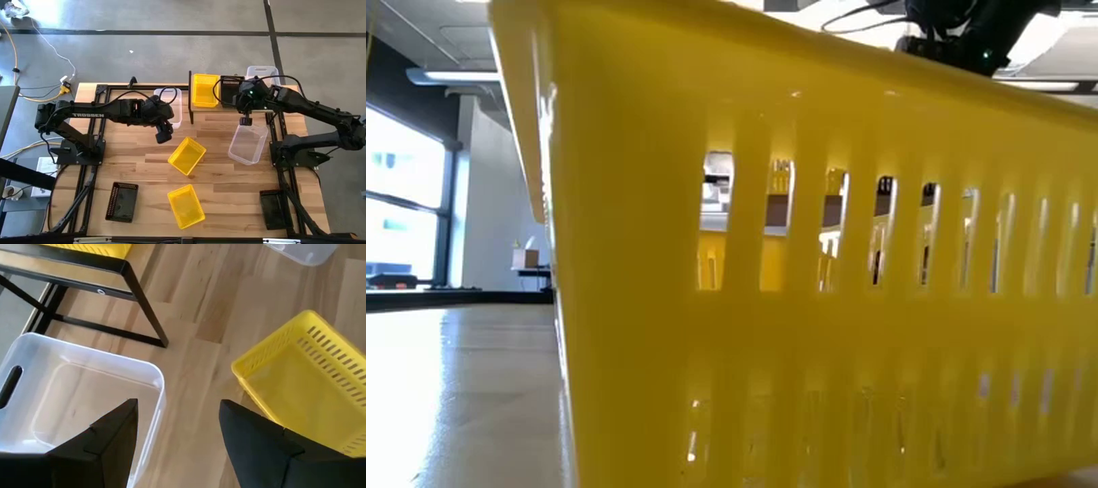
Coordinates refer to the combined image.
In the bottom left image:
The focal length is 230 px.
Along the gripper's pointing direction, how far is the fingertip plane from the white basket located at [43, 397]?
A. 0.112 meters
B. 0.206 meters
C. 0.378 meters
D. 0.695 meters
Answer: B
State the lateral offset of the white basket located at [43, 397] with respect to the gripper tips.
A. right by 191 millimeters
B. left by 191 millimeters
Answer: B
